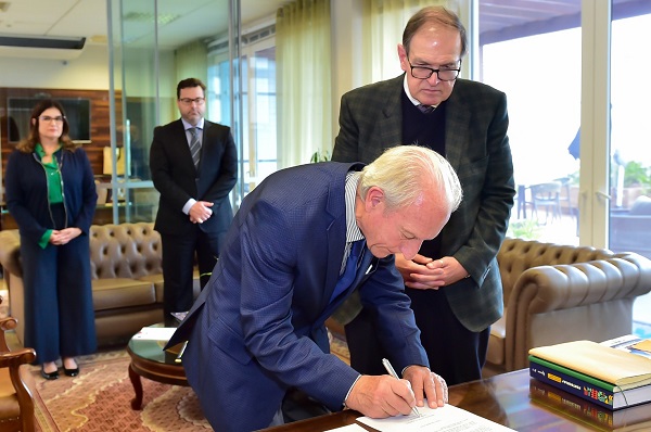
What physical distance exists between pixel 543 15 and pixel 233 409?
167 inches

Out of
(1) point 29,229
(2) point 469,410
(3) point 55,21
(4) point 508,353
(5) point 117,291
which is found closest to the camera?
(2) point 469,410

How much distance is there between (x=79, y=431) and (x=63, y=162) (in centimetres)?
168

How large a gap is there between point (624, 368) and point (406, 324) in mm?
530

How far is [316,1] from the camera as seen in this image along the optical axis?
734 cm

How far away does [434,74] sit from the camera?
202 centimetres

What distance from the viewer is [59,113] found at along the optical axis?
4.38 m

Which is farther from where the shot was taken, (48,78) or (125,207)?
(48,78)

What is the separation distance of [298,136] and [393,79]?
17.6 feet

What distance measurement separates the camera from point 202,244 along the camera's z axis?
15.8 ft

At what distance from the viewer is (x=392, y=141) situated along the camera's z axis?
2.14 metres

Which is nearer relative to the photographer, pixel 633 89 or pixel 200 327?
pixel 200 327

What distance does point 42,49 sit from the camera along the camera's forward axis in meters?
10.6

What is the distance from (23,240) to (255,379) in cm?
326

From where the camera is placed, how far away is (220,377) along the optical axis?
5.54ft

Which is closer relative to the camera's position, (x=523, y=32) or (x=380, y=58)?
(x=523, y=32)

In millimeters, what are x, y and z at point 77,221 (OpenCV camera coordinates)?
(-1565, 38, 4492)

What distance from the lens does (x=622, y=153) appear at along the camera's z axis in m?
4.47

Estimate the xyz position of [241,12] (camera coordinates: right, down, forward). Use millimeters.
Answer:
(-907, -2193, 7672)

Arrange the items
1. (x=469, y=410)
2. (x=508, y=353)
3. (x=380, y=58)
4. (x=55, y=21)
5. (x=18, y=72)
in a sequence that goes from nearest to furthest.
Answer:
1. (x=469, y=410)
2. (x=508, y=353)
3. (x=380, y=58)
4. (x=55, y=21)
5. (x=18, y=72)

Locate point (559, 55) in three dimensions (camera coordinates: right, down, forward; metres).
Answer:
(1.61, -1.10, 4.90)

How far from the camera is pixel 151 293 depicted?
5289 millimetres

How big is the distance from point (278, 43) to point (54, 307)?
14.3 ft
